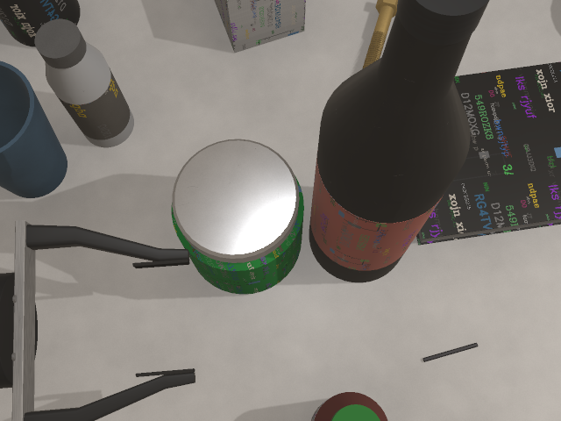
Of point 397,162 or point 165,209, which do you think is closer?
point 397,162

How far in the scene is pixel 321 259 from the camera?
0.47 metres

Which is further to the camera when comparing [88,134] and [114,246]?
[88,134]

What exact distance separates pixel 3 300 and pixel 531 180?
38.4 cm

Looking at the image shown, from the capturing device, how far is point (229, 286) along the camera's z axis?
453 mm

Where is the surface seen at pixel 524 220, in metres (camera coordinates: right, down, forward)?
(0.186, 0.008, 0.480)

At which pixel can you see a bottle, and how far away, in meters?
[84,83], 0.437 meters

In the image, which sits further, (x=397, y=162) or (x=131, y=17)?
(x=131, y=17)

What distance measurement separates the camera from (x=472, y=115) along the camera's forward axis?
0.51 m

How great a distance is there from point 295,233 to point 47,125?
0.656 feet

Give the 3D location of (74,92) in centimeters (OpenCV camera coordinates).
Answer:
(-14.4, -8.2, 43.9)

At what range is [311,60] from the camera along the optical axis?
1.798 ft

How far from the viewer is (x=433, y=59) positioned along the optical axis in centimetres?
23.2

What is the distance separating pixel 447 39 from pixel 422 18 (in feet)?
0.04

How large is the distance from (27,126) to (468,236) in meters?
0.33

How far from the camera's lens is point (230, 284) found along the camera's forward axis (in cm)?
44.6

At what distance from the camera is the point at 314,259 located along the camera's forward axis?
49.0 cm

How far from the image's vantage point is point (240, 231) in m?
0.39
